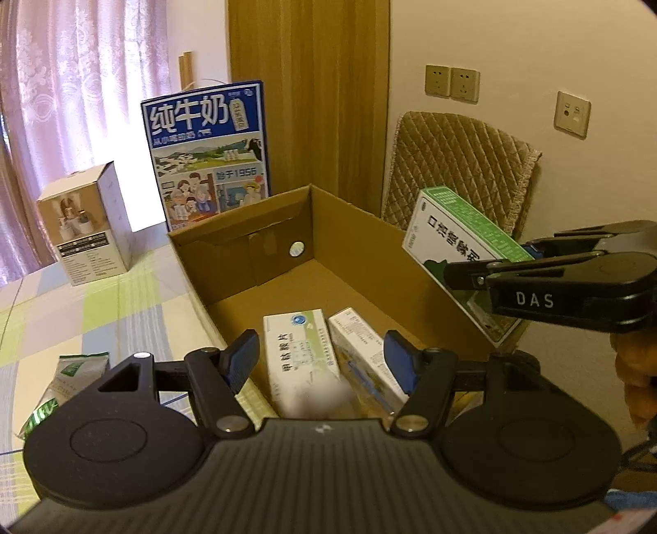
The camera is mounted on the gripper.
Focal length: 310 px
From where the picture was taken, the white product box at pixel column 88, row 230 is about 40.5 cm away.
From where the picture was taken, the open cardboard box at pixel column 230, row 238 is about 38.6 cm away.
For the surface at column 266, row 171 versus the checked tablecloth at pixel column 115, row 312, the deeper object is the surface at column 266, row 171.
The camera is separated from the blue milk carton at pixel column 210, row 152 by 50.7 cm.
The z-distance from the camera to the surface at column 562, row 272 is 10.2 cm.
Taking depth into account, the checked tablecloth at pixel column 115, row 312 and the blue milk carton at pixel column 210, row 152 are 32.2 cm apart.
